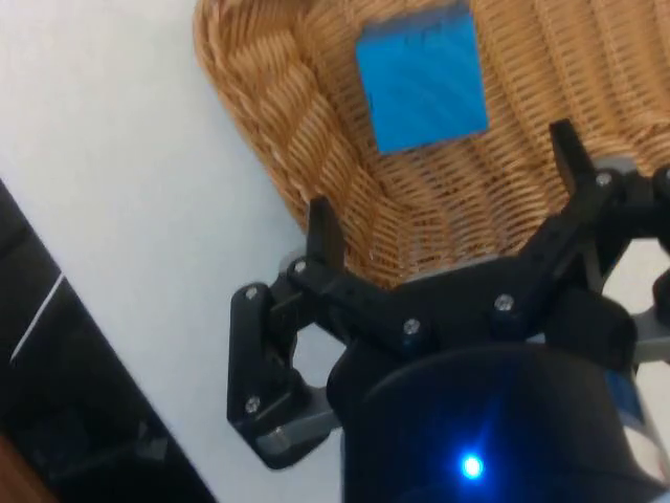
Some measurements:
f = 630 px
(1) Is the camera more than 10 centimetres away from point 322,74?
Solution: Yes
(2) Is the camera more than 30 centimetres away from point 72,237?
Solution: Yes
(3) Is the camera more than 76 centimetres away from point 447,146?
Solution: No
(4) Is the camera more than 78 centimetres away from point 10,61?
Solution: No
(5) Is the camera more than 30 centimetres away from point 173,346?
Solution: Yes
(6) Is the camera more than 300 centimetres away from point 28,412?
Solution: No
